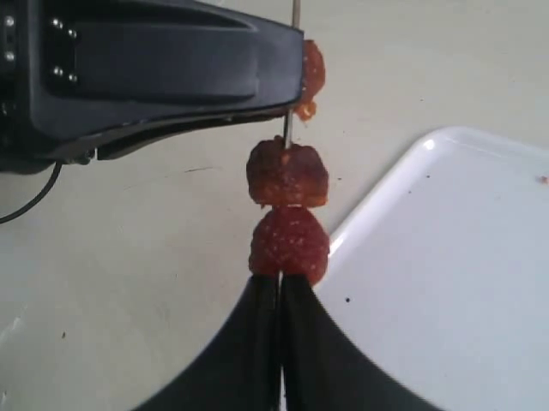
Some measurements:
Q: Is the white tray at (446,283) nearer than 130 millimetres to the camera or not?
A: Nope
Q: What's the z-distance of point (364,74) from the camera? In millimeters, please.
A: About 452 millimetres
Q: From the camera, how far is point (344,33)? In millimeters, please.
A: About 522 millimetres
